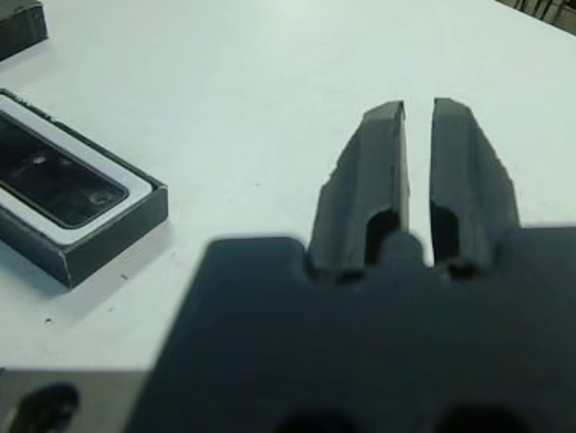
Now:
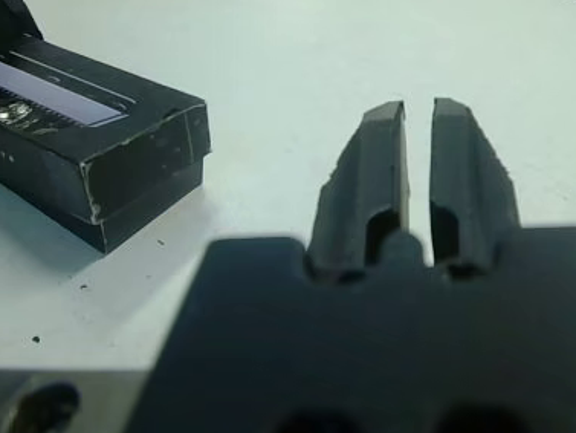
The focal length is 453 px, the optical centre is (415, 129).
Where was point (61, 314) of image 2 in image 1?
[26, 346]
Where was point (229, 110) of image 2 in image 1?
[202, 145]
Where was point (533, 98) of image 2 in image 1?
[506, 126]
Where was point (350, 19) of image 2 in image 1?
[328, 52]
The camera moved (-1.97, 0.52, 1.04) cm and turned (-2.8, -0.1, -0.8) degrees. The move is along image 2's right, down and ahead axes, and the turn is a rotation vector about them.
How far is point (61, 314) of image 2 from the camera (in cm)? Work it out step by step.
In image 1: (26, 346)
Lens distortion: too large to triangulate
Estimated depth ≈ 15.2 cm
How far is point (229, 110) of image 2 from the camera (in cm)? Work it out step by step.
In image 1: (202, 145)
Lens distortion: small
With the camera's turn undone = (202, 145) rotated by (2.8, 0.1, 0.8) degrees = (203, 120)
Parallax in x = 203 − 229 = -26 px
Pixels from centre = 203 − 415 = -212 px
Depth = (focal length × move right − pixels from centre × move ahead) ÷ parallax = (453 × (-1.97) − (-212) × 1.04) ÷ (-26) = (-892.41 − (-220.48)) ÷ (-26) = -671.93 ÷ (-26) = 25.8 cm
